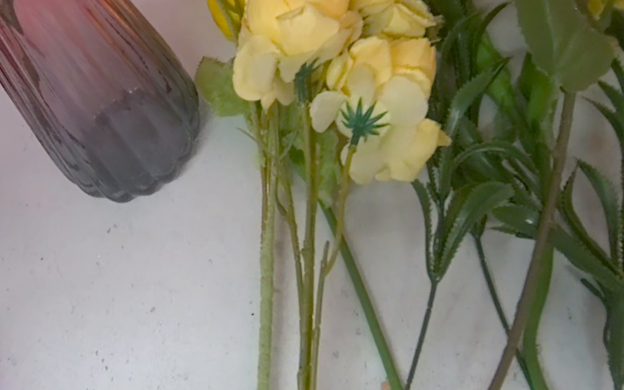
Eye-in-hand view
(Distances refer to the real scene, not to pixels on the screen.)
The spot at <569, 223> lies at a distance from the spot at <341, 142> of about 10 cm.
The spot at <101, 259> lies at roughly 32 cm from the camera.
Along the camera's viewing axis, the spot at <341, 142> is 29 cm out.
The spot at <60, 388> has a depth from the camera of 29 cm.
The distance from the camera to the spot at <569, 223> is 27 cm.
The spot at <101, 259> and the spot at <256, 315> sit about 11 cm from each other.
